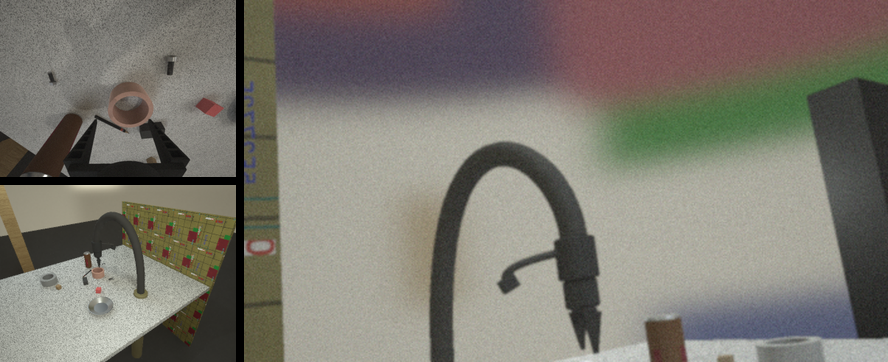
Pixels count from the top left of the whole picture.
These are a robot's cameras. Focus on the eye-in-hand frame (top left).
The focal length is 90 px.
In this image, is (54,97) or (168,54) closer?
(168,54)

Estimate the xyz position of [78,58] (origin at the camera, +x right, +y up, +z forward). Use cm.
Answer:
(-8.2, 6.3, 18.5)

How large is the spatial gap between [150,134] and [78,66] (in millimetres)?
257

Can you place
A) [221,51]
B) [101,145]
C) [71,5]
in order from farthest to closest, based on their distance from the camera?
[101,145], [221,51], [71,5]

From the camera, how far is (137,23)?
16.1 centimetres

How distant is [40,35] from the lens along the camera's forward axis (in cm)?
16.7

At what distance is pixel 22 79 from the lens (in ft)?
0.67

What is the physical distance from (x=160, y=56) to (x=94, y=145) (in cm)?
34.2

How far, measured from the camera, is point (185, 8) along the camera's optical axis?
152 millimetres

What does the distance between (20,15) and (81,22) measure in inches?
4.02

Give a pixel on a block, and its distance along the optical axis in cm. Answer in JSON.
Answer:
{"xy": [147, 131], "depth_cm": 24.5}

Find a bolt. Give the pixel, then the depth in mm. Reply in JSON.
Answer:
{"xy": [171, 64], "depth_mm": 180}

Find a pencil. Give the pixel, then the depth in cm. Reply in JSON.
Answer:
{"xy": [110, 124], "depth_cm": 25.9}

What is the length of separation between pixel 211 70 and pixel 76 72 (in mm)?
302

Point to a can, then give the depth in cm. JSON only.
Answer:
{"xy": [54, 148], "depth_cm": 16.2}

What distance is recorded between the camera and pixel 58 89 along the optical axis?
21.6 centimetres

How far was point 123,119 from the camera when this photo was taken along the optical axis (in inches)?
8.46

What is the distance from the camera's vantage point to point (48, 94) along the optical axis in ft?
0.72

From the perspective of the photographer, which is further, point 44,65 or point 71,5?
point 44,65

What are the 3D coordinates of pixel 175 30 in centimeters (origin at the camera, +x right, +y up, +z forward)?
(10.7, 10.8, 16.6)

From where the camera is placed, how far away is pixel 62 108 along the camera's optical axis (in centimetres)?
24.0
